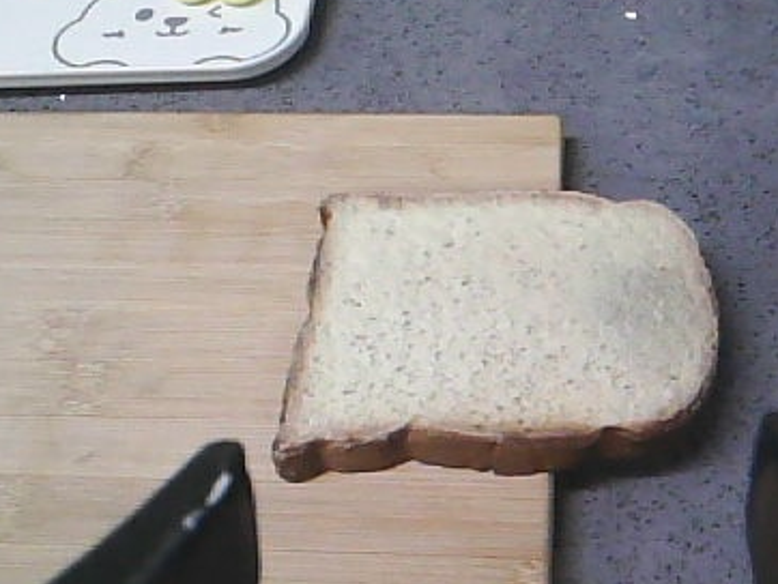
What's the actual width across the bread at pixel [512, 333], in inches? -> 5.3 inches.
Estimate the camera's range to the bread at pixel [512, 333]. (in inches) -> 13.5 inches.
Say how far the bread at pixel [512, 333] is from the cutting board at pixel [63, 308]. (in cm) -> 16.4 centimetres.
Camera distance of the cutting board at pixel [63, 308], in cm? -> 38.0 centimetres.
